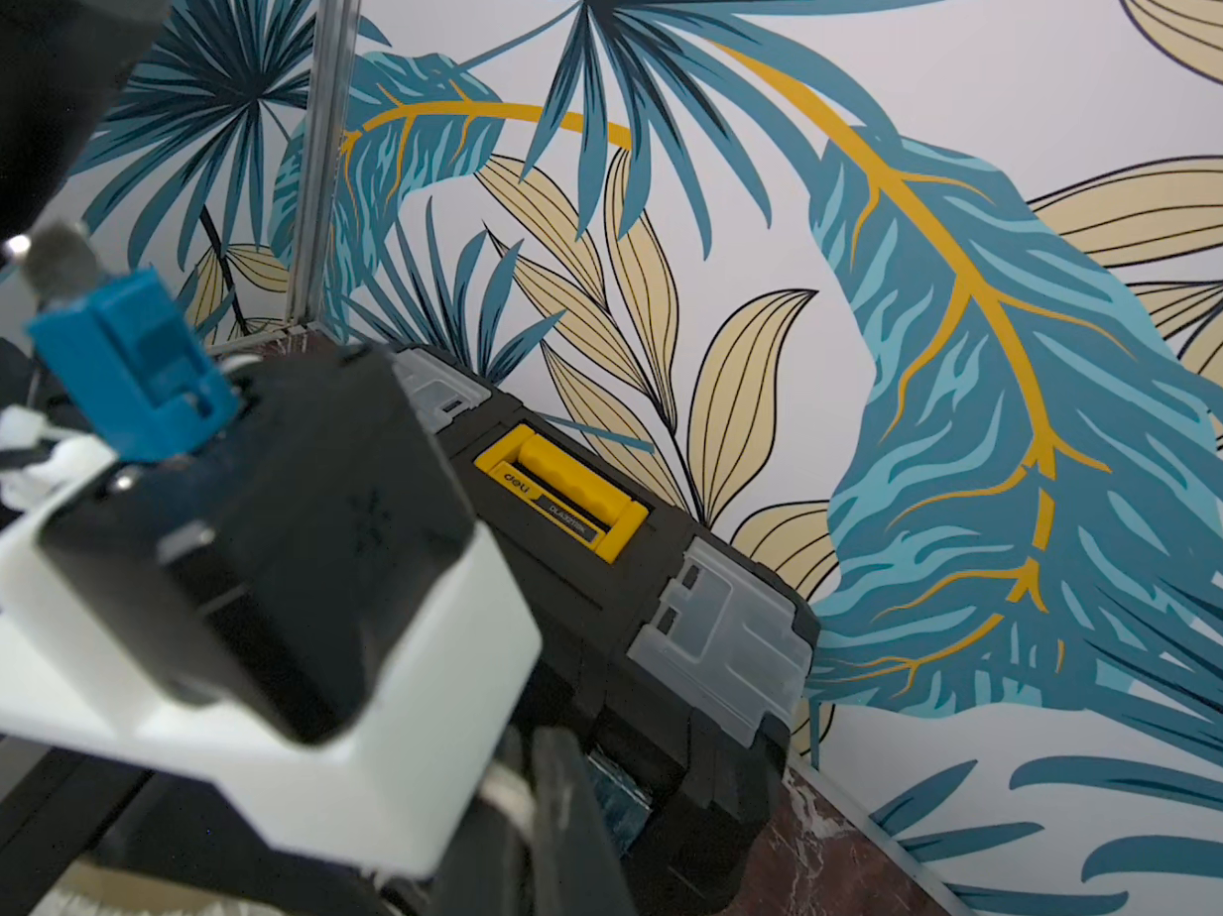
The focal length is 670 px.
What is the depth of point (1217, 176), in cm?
37.8
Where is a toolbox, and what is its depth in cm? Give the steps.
Location: (674, 629)
Endpoints: (491, 389), (763, 826)
Size in pixels = √((763 - 491)² + (826 - 389)²) = 515 px
Actual size ≈ 33.2 cm
Depth = focal length × actual size / size in pixels = 670 × 33.2 / 515 = 43.2 cm
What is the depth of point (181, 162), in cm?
71.5
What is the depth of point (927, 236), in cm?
46.9
